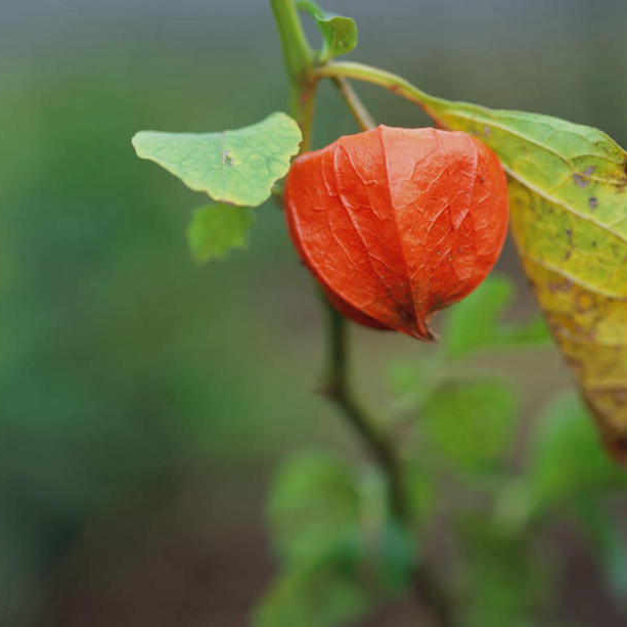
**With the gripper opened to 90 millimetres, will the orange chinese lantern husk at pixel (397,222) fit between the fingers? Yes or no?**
Yes

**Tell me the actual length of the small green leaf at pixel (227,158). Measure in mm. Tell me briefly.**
It comes to about 35 millimetres.

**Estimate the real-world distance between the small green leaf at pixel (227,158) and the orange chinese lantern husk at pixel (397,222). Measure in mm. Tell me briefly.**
Approximately 42 millimetres.

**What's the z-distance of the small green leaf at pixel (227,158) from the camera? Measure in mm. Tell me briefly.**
About 268 millimetres.

